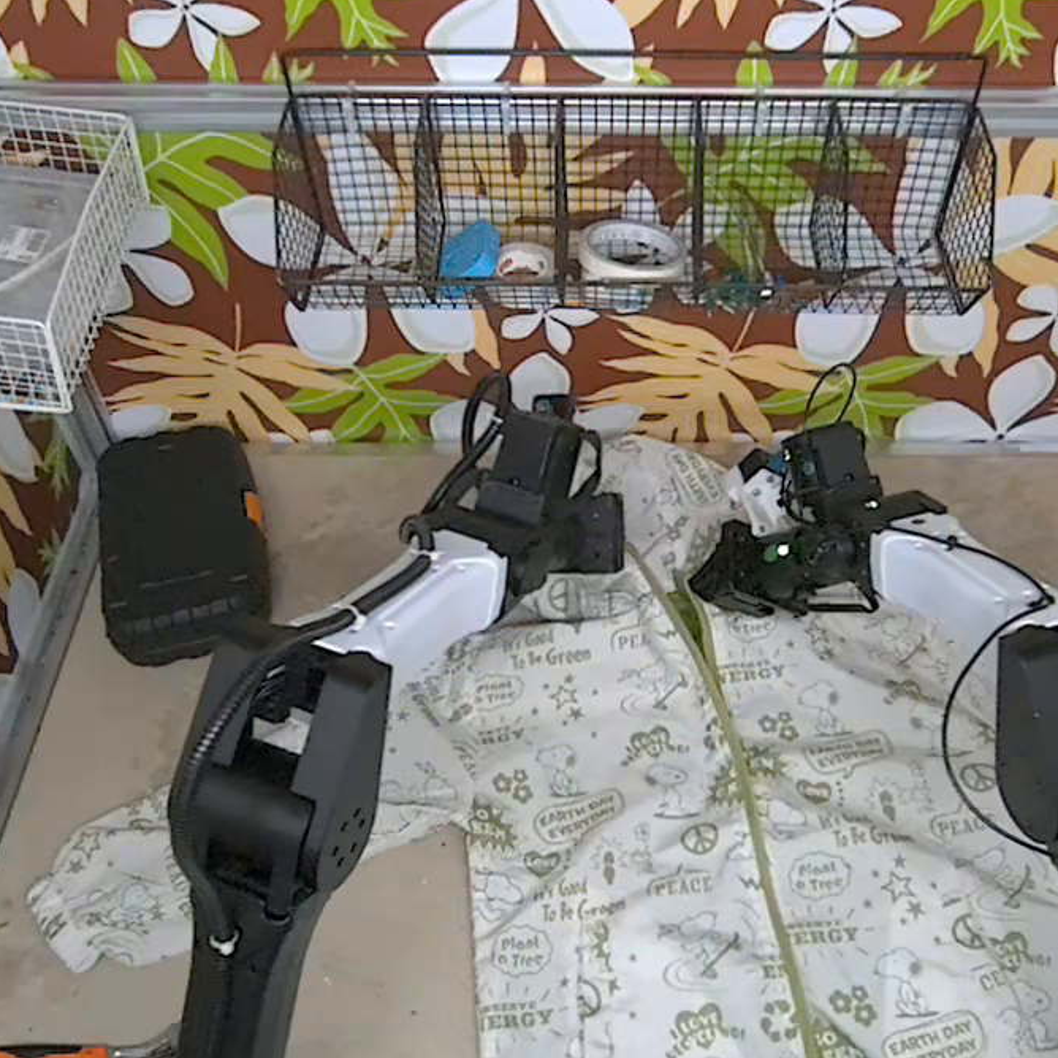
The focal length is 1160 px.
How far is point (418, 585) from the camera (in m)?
0.70
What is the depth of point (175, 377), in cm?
120.4
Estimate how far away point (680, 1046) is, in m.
0.85
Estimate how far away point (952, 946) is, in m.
0.89
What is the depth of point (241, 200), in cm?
103.6
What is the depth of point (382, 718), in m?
0.60
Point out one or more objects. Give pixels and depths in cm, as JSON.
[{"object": "blue object in basket", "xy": [471, 252], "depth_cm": 95.2}, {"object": "black plastic case", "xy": [179, 512], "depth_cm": 110.6}, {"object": "white tape roll", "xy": [612, 249], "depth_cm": 100.3}, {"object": "black wire basket", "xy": [654, 182], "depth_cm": 100.3}]
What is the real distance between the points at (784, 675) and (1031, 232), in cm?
46.9
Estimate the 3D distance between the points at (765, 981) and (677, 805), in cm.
15.9
